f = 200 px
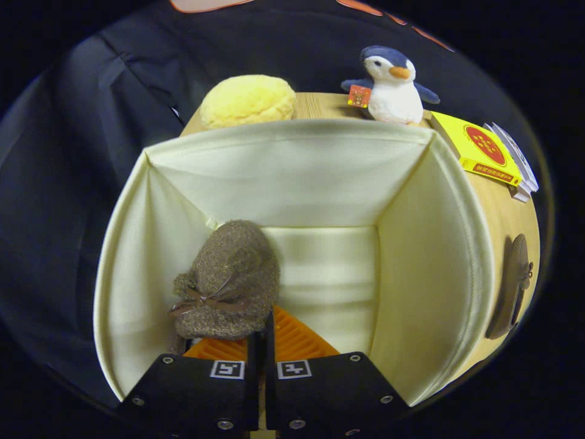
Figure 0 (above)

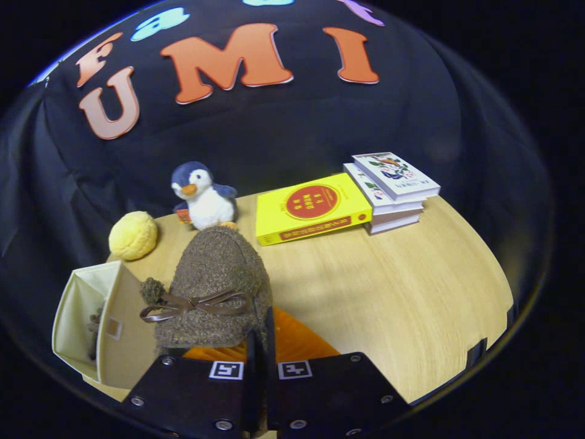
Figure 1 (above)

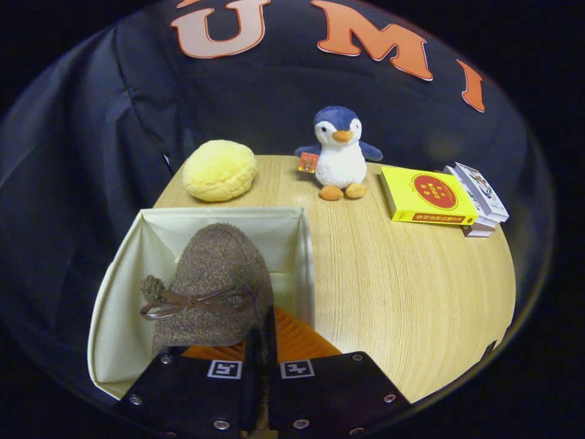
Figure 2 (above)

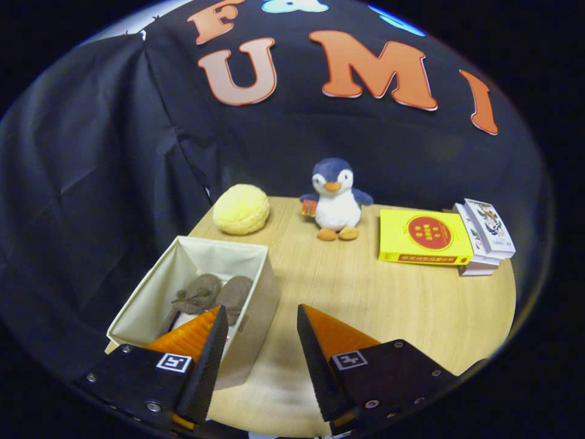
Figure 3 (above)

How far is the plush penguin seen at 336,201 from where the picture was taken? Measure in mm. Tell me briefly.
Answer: About 492mm from the camera.
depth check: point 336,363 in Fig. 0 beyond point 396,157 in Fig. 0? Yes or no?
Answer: No
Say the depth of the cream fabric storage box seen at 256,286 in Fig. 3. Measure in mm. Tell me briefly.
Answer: Its depth is about 256mm.
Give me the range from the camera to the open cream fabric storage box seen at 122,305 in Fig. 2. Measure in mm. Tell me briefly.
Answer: Depth: 143mm.
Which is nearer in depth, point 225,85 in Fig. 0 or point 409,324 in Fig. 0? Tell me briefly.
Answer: Looks like point 409,324 in Fig. 0.
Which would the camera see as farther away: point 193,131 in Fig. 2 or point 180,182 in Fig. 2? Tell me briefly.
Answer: I think point 193,131 in Fig. 2.
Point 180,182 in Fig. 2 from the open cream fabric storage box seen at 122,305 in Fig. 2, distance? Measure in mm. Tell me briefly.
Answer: Around 430mm, point to point.
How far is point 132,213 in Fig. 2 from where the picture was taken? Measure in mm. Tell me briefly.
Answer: Depth: 689mm.
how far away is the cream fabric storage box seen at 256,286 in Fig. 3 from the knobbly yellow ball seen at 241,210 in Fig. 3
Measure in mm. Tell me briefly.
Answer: Roughly 307mm in a straight line.
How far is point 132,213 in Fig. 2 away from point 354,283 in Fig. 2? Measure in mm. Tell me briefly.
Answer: Around 915mm.
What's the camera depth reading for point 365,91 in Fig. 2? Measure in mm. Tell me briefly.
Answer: Approximately 435mm.
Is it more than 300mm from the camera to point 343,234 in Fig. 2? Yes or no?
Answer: Yes
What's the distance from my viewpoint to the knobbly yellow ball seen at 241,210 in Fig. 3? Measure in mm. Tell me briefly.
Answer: Depth: 517mm.
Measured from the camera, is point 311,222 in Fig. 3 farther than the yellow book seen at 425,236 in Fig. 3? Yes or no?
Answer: Yes
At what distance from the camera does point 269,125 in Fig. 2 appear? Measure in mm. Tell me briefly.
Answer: 601mm or so.
